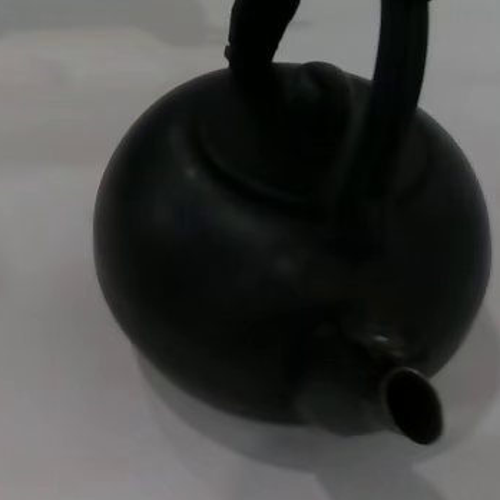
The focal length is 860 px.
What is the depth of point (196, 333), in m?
0.24
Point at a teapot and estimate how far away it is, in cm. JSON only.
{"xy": [284, 245], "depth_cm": 23.2}
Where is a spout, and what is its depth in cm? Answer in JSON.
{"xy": [407, 401], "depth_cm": 19.8}
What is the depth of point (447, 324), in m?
0.25
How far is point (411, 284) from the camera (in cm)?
24.0
